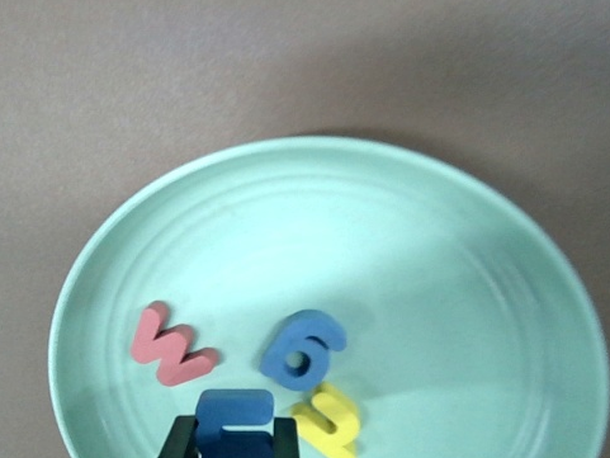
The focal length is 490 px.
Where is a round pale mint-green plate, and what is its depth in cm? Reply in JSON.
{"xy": [471, 367], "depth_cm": 18.6}
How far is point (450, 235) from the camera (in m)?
0.166
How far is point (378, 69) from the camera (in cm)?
16.1
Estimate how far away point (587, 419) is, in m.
0.167
